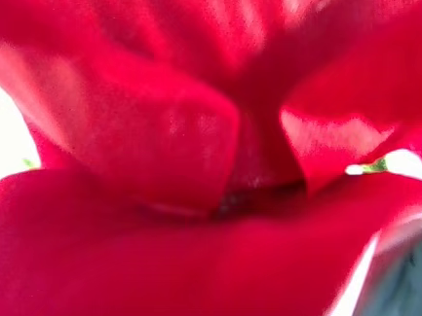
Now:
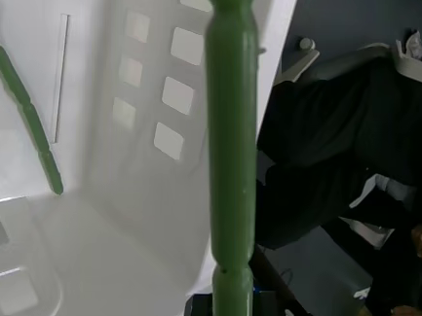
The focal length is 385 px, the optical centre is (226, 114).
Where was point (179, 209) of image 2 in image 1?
out of view
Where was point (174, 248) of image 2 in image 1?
out of view
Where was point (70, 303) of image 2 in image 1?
out of view
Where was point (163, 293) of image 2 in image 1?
out of view
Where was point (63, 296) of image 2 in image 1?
out of view
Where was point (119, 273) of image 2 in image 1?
out of view
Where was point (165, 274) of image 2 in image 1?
out of view
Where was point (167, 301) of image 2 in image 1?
out of view
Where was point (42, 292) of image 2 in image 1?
out of view
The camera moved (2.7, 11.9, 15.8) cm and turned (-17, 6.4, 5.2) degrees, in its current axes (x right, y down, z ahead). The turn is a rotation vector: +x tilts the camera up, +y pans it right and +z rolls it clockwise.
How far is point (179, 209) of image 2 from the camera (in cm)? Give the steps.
Same point in image 1: out of view, so can't triangulate
Estimated depth ≈ 19.9 cm
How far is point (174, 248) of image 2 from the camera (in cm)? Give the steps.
Same point in image 1: out of view, so can't triangulate
Estimated depth ≈ 20.5 cm
